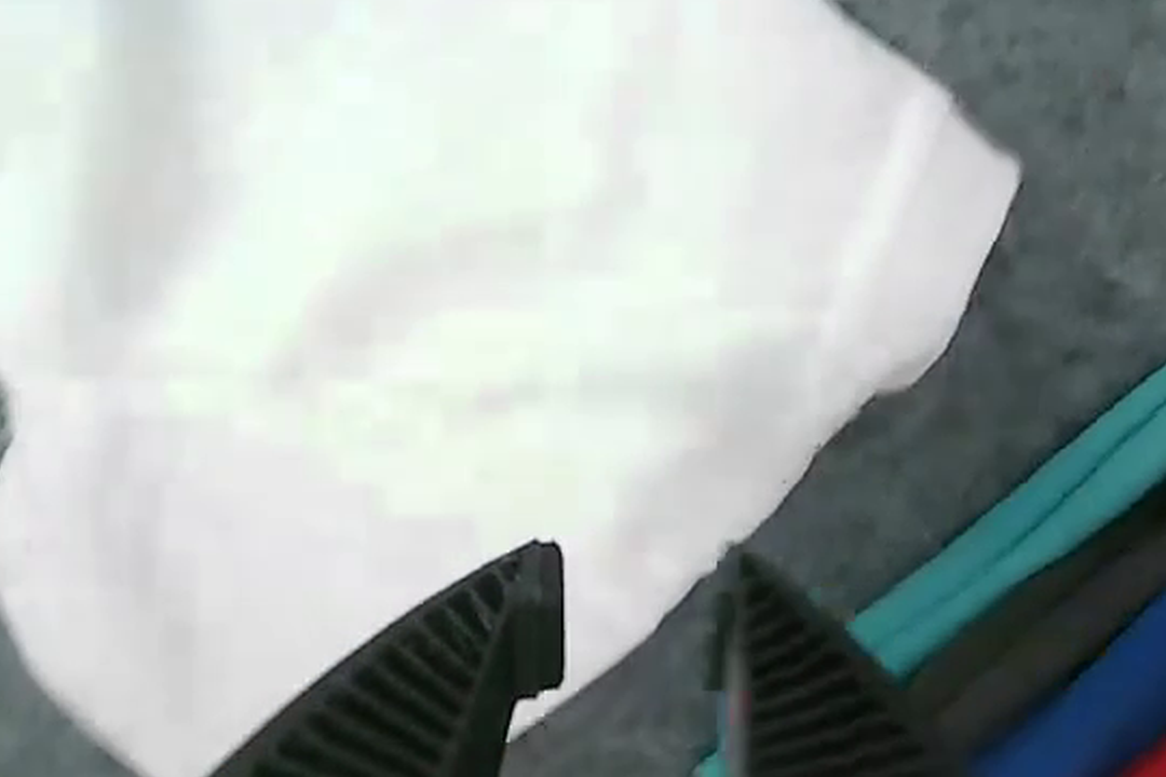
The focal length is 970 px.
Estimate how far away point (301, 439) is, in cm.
21.2
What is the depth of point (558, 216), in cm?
21.4
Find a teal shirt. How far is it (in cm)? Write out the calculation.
Location: (1147, 430)
Edge pixels: (1043, 466), (1095, 529)
Size in pixels = √((1095 - 1043)² + (529 - 466)²) = 82 px
Real size ≈ 1.9 cm
Distance = focal length · real size / size in pixels = 970 · 1.9 / 82 = 22.5 cm
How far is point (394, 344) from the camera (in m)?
0.21
